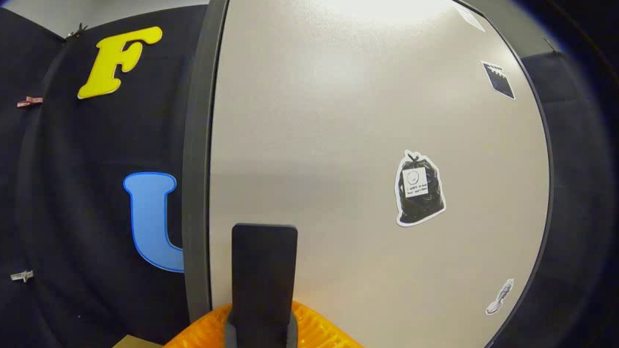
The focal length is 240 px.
Work out how far point 267,150 is from point 63,124. Use cm. Leave out the unit.

82.6

I'd like the distance from the camera to point 363,118. Use cm. Leave out the unit.

14.5

what is distance between point 123,286 and point 424,263
Use cm. Leave out the unit.

75.8

What distance separates point 440,184 from point 363,118? Use cm. Leave out the unit.

7.4

Report the depth value at point 424,263. Use cm. Leave out the unit.

14.7

So how far away from us is point 63,124 in this picture? Use cm. Leave out the unit.

45.4

